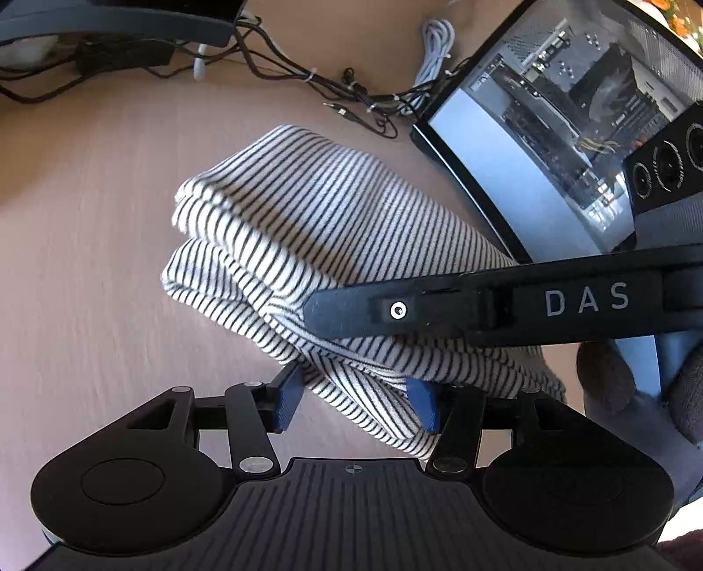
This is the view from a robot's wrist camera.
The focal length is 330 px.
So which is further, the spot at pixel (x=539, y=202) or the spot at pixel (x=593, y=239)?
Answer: The spot at pixel (x=539, y=202) is the farther one.
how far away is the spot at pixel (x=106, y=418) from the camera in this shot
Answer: About 102 millimetres from the camera.
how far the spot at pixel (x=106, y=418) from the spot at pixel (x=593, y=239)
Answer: Roughly 445 millimetres in a straight line.
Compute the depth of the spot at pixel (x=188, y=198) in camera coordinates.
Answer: Roughly 108 millimetres from the viewpoint.
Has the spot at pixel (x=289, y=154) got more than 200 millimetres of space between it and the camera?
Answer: No
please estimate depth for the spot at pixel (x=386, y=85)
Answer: I'd say 464 millimetres.
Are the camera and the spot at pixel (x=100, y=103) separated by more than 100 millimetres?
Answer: Yes
